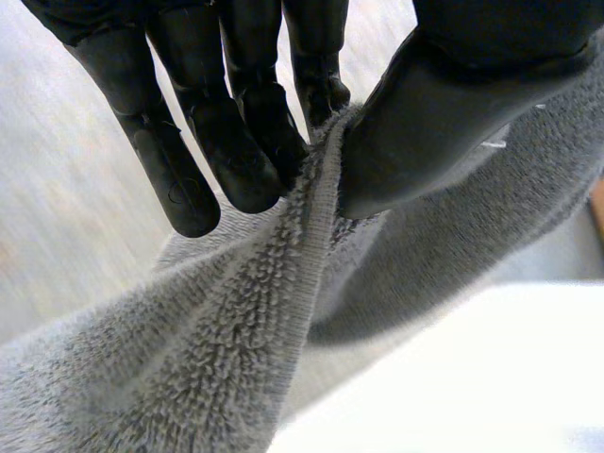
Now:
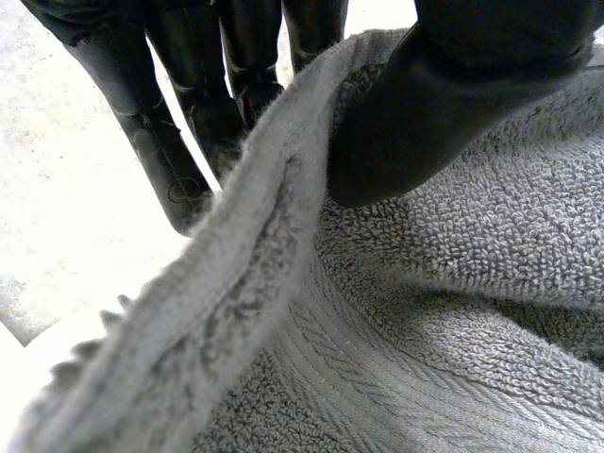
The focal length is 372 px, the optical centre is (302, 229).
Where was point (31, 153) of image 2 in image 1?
out of view
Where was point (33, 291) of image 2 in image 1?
out of view
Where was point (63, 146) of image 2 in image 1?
out of view
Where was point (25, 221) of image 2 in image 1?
out of view
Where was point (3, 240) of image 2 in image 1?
out of view
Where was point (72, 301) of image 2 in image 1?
out of view
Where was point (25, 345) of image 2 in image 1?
out of view
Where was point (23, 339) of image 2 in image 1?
out of view
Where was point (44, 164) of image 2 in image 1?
out of view
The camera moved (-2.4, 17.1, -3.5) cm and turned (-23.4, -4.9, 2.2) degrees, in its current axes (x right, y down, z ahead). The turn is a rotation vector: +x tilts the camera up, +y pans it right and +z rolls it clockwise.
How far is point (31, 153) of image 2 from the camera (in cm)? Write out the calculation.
Same point in image 1: out of view, so can't triangulate
Estimated depth ≈ 53.1 cm
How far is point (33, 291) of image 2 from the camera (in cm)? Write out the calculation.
Same point in image 1: out of view, so can't triangulate
Estimated depth ≈ 56.7 cm
